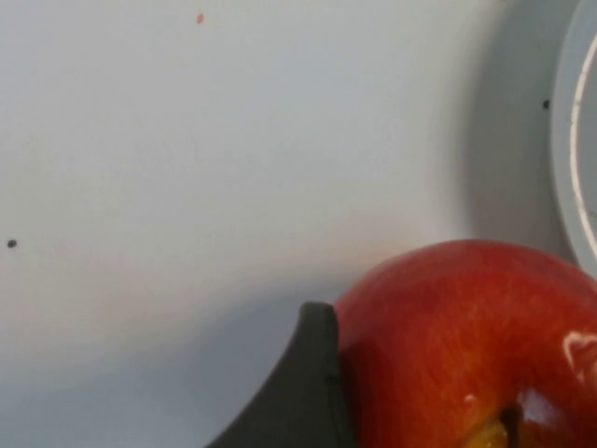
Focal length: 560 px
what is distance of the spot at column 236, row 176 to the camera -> 18.2 cm
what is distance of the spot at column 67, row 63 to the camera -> 18.8 cm
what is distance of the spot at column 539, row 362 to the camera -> 9.2 cm
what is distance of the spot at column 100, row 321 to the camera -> 18.1 cm
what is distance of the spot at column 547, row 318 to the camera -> 9.4 cm
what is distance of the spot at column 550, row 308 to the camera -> 9.5 cm
